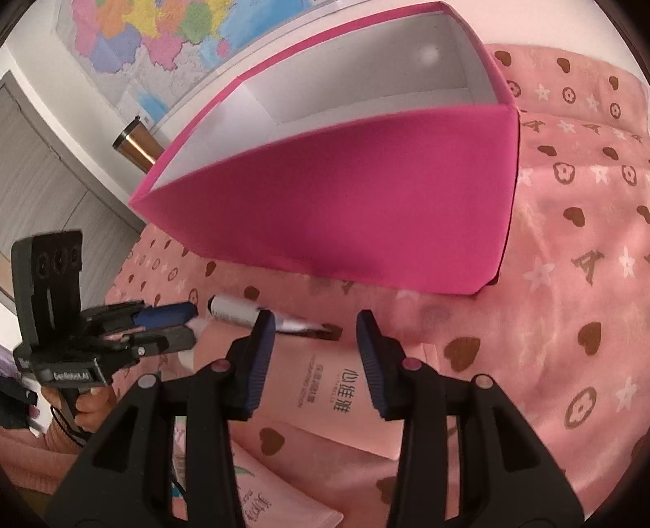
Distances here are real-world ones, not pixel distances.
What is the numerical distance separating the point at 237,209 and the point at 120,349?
4.54 inches

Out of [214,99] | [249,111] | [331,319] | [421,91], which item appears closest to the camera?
[331,319]

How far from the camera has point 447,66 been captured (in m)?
0.179

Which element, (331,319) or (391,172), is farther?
(331,319)

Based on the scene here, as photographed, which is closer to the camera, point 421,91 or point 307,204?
point 307,204

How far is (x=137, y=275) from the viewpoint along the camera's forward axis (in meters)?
0.344

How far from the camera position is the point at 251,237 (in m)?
0.147

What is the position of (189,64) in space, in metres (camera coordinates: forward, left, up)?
(0.293, 0.239, 0.356)

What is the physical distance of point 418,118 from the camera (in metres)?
0.045

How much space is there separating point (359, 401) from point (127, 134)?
567mm

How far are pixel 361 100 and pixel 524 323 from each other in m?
0.296

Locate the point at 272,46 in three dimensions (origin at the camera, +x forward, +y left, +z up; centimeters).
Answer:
(24.9, 7.0, 30.4)

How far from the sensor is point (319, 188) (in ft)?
0.268

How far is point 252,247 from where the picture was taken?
0.166m

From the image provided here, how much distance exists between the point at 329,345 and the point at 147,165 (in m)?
0.527

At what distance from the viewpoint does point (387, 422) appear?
0.312ft

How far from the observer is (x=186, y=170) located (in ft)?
0.798

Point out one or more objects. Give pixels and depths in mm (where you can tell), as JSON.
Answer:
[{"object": "tube", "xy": [239, 310], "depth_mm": 155}, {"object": "metal tumbler", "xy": [134, 146], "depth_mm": 357}, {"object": "pink box", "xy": [345, 210], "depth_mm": 89}, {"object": "pink sheet", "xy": [570, 283]}, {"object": "flat pink carton", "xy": [324, 390], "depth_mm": 110}]
